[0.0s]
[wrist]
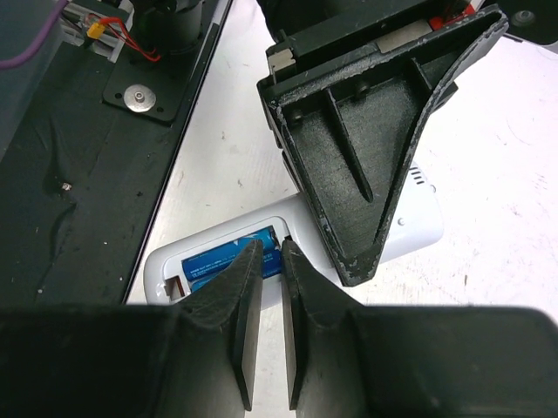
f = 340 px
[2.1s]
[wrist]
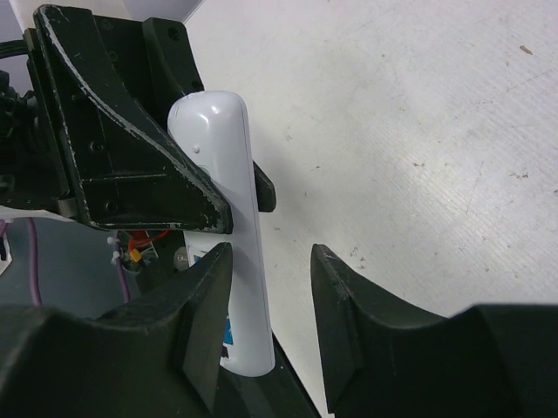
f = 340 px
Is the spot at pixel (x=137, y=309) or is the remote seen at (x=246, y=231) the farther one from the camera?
the remote seen at (x=246, y=231)
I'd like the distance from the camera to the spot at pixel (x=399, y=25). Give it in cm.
about 35.5 centimeters
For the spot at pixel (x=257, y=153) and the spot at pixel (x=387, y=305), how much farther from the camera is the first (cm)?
about 33.0 centimeters
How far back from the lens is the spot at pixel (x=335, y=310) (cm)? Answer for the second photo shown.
about 8.6 centimeters
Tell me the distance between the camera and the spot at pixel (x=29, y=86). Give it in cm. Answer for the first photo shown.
about 31.5 centimeters
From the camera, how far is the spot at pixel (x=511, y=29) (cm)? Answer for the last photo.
about 30.3 centimeters
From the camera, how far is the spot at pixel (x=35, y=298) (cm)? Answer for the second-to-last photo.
about 27.9 centimeters
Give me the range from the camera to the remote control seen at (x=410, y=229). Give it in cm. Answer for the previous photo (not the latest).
about 14.8 centimeters
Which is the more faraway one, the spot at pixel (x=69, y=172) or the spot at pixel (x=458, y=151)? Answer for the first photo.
the spot at pixel (x=458, y=151)
